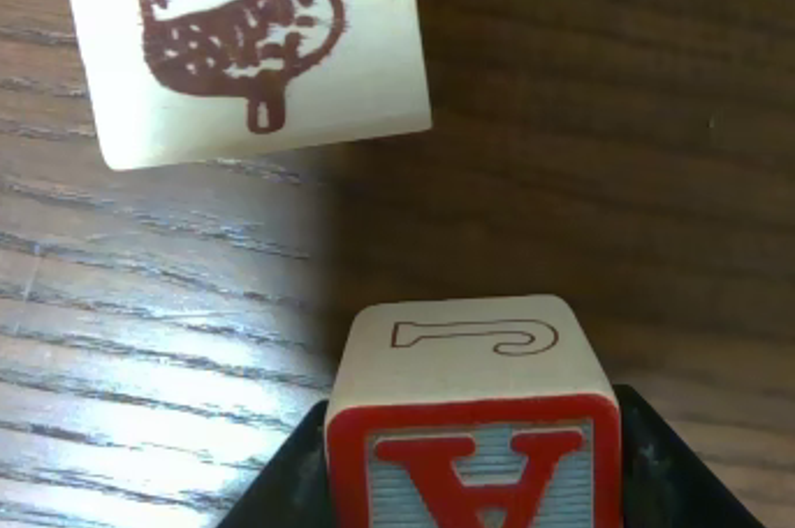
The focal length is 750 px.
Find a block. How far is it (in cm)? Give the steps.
Position in the image: (473, 413)
Edges: (328, 456), (620, 451)
Span in pixels = sqrt((620 - 328)^2 + (456 - 451)^2) = 292 px
True span: about 2.9 cm
Distance = focal length * true span / span in pixels = 750 * 2.9 / 292 = 7.4 cm
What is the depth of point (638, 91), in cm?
9.8
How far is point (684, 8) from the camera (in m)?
0.097
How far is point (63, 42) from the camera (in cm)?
9.3
